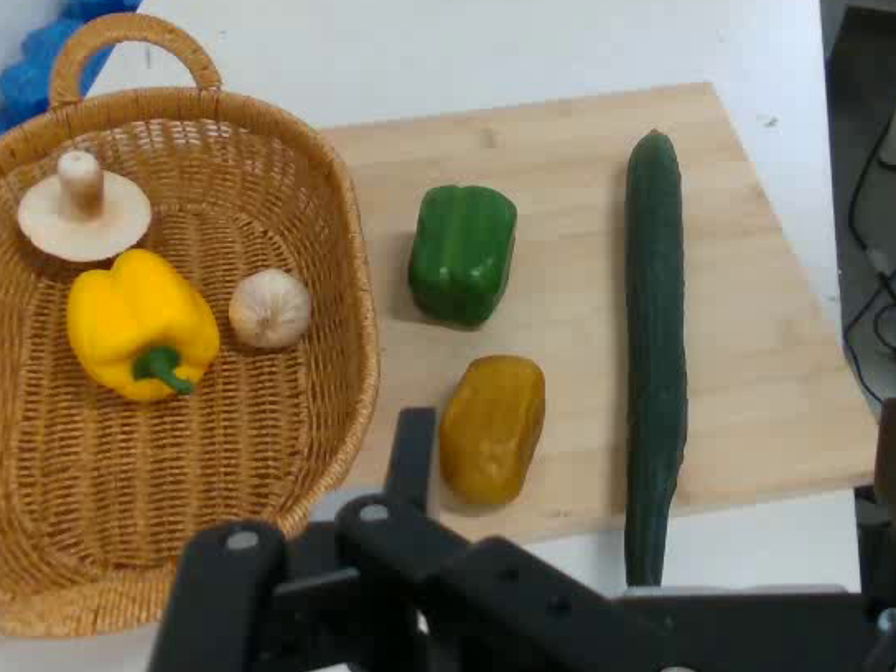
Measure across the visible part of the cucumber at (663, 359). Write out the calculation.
True size ≈ 3.5 cm
Endpoints: (628, 359), (686, 359)
Size in the image = 686 - 628 = 58 px
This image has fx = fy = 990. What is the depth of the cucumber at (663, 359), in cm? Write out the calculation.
Distance = focal length × true size / size in the image = 990 × 3.5 / 58 = 59.7 cm
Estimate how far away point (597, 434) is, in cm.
60.5
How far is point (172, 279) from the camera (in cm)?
57.9
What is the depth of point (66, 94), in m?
0.647
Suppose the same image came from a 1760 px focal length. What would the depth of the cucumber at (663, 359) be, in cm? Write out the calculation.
Distance = focal length × true size / size in the image = 1760 × 3.5 / 58 = 106.2 cm
